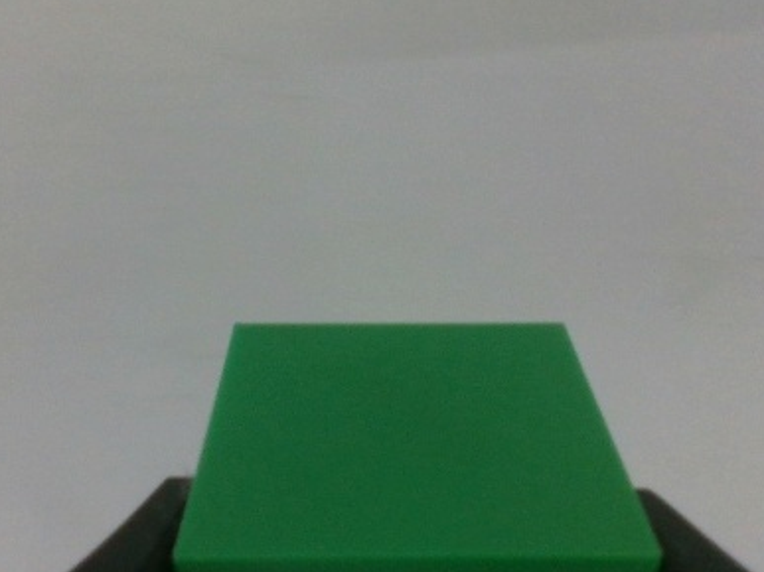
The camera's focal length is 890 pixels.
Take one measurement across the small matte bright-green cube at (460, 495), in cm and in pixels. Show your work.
Actual span ≈ 5.2 cm
Endpoints: (192, 495), (634, 495)
Span in the image = 634 − 192 = 442 px
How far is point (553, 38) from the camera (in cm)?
22.9
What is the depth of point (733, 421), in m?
0.26
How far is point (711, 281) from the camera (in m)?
0.24
